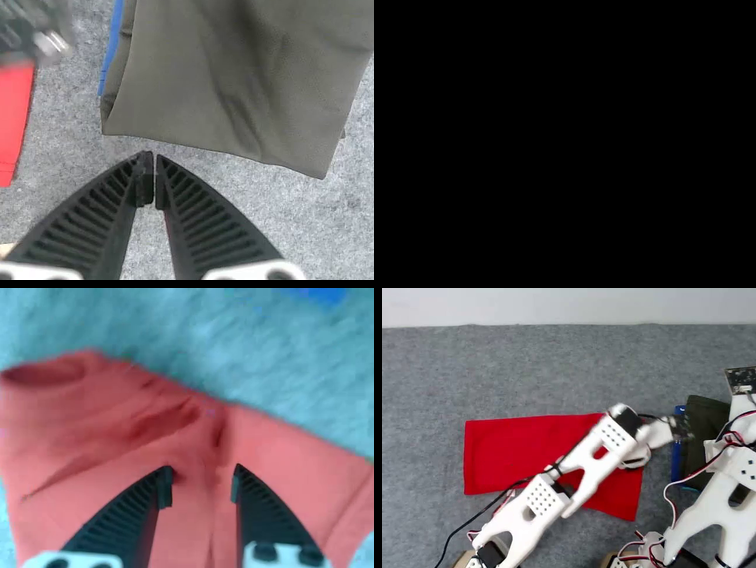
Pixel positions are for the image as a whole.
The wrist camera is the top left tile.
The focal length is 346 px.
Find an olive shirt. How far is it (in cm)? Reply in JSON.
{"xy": [256, 37], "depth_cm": 20.8}
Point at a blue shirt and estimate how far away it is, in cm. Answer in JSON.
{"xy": [117, 28], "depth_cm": 22.8}
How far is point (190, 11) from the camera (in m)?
0.206
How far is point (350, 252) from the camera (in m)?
0.323
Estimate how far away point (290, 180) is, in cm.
30.1
